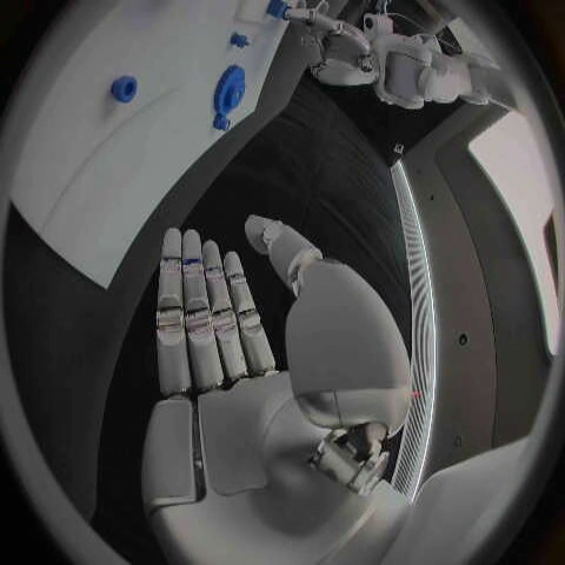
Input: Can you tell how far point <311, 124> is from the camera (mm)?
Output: Maybe 1206 mm.
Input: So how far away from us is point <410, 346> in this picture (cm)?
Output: Its depth is about 110.5 cm.
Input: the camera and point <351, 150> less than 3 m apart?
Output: Yes.
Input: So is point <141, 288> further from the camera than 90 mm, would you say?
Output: Yes.
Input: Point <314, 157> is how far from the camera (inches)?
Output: 41.7 in from the camera.
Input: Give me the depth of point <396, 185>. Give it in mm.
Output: The depth is 1954 mm.
